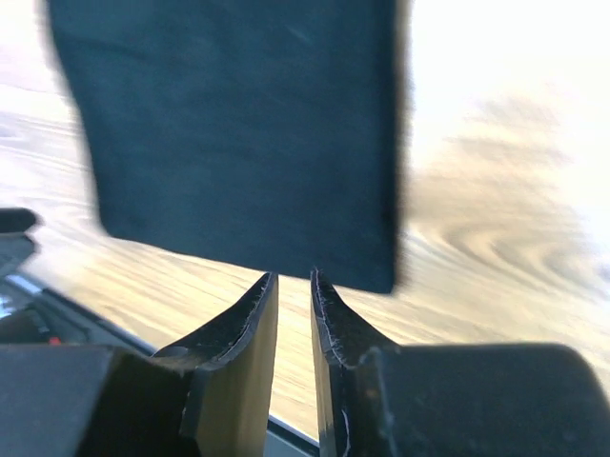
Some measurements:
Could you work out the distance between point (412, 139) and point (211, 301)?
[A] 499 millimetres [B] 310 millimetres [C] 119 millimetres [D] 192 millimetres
D
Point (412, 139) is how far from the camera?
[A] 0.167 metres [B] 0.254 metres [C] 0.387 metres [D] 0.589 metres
A
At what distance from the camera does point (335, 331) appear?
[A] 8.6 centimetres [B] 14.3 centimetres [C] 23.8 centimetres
A
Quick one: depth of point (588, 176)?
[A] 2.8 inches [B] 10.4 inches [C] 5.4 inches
C
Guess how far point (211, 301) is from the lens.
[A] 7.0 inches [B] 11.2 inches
B
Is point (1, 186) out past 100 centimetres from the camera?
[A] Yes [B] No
B
